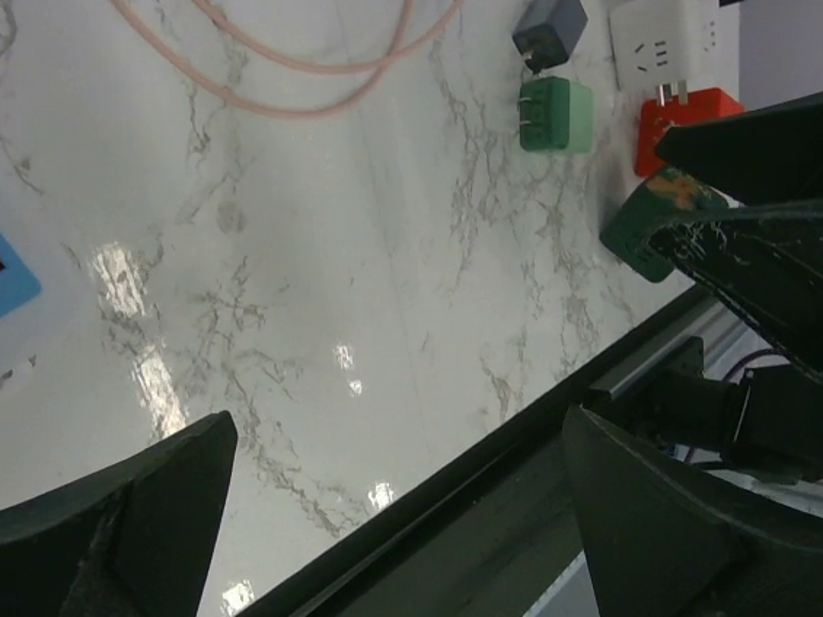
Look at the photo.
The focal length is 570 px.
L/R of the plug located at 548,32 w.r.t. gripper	Right.
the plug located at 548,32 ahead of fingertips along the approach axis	26.4 centimetres.
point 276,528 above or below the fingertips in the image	Below.
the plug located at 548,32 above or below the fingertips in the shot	Above.
